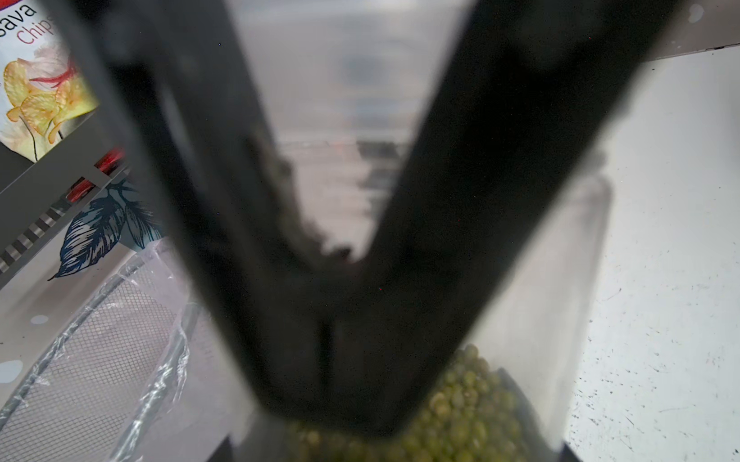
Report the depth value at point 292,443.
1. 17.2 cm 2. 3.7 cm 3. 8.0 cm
3
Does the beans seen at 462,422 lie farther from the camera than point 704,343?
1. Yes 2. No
2
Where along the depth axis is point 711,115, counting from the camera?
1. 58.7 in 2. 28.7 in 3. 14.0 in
3
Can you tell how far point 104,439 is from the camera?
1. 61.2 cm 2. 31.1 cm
2
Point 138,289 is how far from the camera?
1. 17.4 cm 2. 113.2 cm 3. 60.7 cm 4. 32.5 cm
4
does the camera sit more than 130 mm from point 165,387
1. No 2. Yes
2
